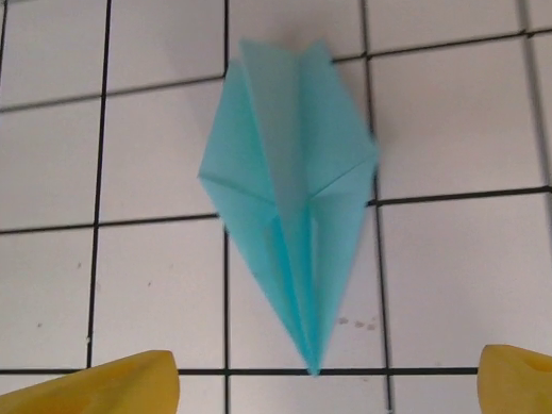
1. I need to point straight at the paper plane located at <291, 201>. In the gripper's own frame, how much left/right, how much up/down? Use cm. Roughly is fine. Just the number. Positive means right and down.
(-2, 3)
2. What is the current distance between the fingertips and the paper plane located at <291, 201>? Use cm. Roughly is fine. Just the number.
16
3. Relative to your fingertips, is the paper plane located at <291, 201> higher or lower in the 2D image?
higher
